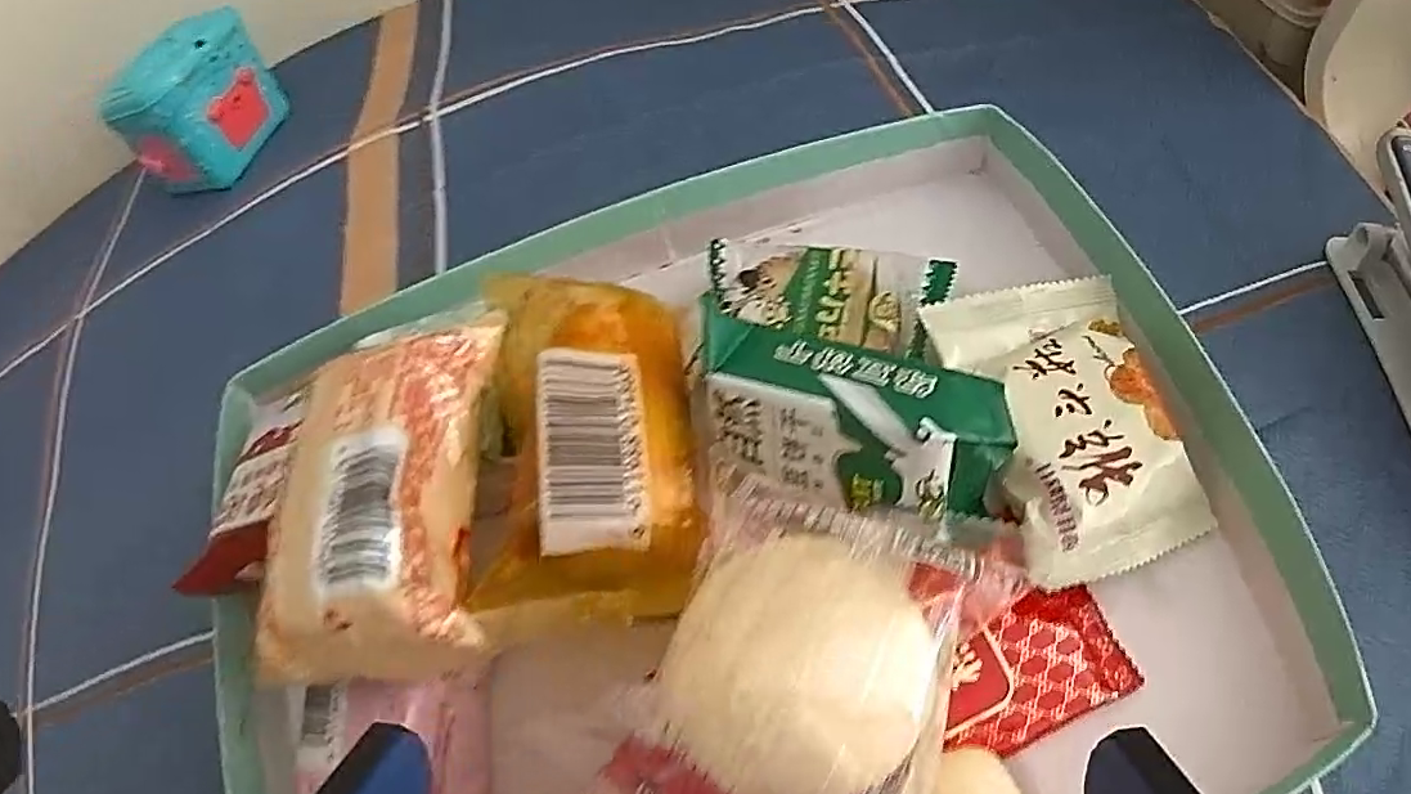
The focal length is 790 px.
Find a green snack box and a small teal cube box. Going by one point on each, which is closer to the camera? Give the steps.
Green snack box: pixel (868, 430), depth ≈ 17.3 cm
Small teal cube box: pixel (197, 104), depth ≈ 29.5 cm
Compare the depths: 17.3 < 29.5
Closer to the camera: green snack box
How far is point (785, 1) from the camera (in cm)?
32.7
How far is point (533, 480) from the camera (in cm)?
16.9
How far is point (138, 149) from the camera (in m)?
0.31
